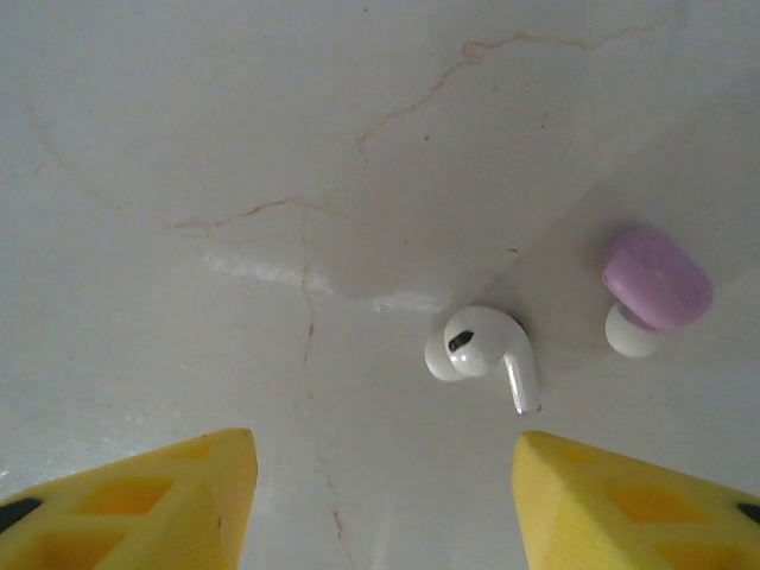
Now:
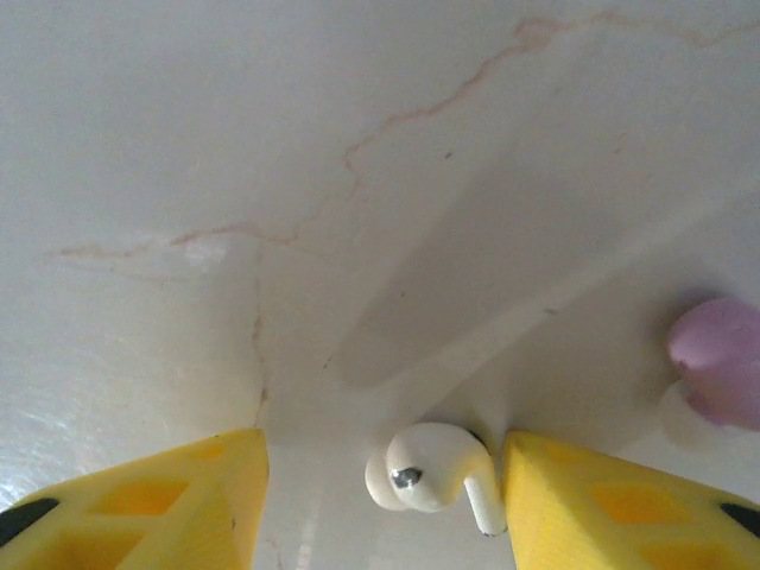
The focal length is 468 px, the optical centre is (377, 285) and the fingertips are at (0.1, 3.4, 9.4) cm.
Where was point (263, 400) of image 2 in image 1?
[311, 333]
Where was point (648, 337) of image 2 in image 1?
[589, 265]
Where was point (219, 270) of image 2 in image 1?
[277, 232]
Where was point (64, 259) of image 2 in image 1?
[177, 231]
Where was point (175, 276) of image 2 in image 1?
[249, 238]
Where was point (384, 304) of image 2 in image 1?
[393, 250]
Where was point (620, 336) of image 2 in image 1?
[567, 266]
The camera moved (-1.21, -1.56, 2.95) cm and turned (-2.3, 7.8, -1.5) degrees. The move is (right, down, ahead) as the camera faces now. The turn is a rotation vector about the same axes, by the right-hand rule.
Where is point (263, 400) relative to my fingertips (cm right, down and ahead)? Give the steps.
In image 1: (311, 333)
Lens distortion: small
Corrected for the turn = (311, 333) rotated by (2.3, -7.8, 1.5) degrees = (244, 313)
Parallax in y = 313 − 400 = -87 px
Pixels from centre = 313 − 285 = 28 px
Depth = (focal length × move down − pixels from centre × move ahead) ÷ parallax = (468 × (-1.56) − 28 × 2.95) ÷ (-87) = (-730.08 − 82.6) ÷ (-87) = -812.68 ÷ (-87) = 9.3 cm
Right of the camera = (x − centre x) × depth ÷ focal length = (263 − 377) × 9.3 ÷ 468 = -2.3 cm
Down from the camera = (y − centre y) × depth ÷ focal length = (400 − 285) × 9.3 ÷ 468 = 2.3 cm
Offset = (right, down, depth) − fingertips = (-2.3, 2.3, 9.3) − (0.1, 3.4, 9.4) = (-2.4, -1.1, -0.1) cm
Between the fingers? maybe
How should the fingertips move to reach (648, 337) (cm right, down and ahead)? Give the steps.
In image 1: (589, 265)
Lens distortion: small
Corrected for the turn = (589, 265) rotated by (2.3, -7.8, 1.5) degrees = (517, 252)
Parallax in x = 517 − 648 = -131 px
Pixels from centre = 517 − 377 = 140 px
Depth = (focal length × move right − pixels from centre × move ahead) ÷ parallax = (468 × (-1.21) − 140 × 2.95) ÷ (-131) = (-566.28 − 413) ÷ (-131) = -979.28 ÷ (-131) = 7.5 cm
Right of the camera = (x − centre x) × depth ÷ focal length = (648 − 377) × 7.5 ÷ 468 = 4.3 cm
Down from the camera = (y − centre y) × depth ÷ focal length = (337 − 285) × 7.5 ÷ 468 = 0.8 cm
Offset = (right, down, depth) − fingertips = (4.3, 0.8, 7.5) − (0.1, 3.4, 9.4) = (4.2, -2.6, -1.9) cm
Between the fingers? no
